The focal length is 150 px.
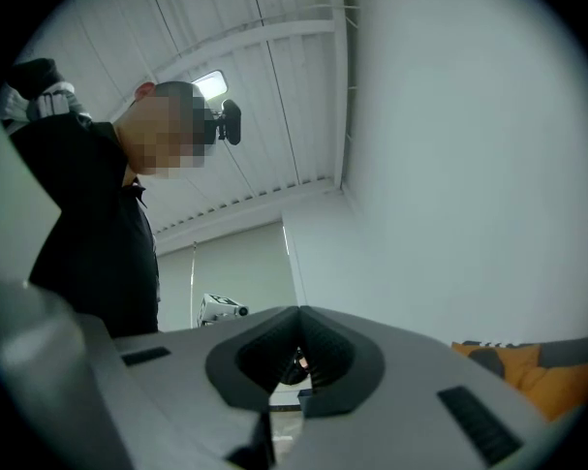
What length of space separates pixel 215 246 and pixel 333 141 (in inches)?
94.24

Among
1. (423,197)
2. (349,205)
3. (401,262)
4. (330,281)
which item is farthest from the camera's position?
(349,205)

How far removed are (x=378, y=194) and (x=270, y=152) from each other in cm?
132.9

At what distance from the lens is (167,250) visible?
248.1 centimetres

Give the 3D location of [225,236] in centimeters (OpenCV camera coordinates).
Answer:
(-117.4, 3.3, 238.4)

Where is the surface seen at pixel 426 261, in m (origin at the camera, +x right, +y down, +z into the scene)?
(0.960, 0.191, 0.836)

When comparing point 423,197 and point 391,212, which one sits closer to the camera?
point 423,197

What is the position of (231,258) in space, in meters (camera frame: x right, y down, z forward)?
(-0.984, 0.363, 2.188)

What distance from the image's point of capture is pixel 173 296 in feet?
6.81

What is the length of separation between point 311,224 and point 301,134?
1.15 m

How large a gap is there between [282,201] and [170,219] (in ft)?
6.86

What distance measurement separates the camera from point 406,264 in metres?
1.10

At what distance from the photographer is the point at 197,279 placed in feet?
7.00

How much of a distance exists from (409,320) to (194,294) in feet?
9.44

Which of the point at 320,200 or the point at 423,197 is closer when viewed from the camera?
the point at 423,197

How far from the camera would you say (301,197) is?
216.5cm

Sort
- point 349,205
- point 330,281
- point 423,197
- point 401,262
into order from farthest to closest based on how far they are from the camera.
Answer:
point 349,205, point 330,281, point 401,262, point 423,197

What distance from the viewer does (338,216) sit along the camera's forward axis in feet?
6.50

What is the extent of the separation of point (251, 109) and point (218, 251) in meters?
2.06

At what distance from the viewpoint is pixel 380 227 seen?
57.12 inches

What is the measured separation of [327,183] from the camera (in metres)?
2.15

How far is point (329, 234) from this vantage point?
6.183 ft

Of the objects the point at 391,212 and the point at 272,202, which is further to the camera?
the point at 272,202
